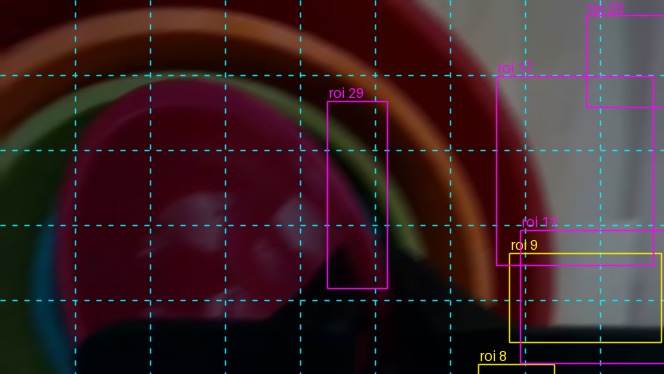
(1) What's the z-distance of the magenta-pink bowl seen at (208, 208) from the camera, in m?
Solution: 0.118
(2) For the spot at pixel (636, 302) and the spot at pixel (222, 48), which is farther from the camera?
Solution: spot at pixel (636, 302)
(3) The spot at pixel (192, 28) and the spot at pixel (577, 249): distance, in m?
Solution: 0.277
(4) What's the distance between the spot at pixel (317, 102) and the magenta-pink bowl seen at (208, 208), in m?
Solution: 0.057
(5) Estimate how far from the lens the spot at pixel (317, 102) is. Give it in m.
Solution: 0.130
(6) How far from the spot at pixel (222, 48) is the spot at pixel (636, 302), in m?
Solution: 0.330
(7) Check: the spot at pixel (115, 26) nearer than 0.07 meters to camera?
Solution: no
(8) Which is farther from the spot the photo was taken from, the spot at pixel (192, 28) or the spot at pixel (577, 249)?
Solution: spot at pixel (577, 249)
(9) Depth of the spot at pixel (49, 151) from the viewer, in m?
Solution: 0.120
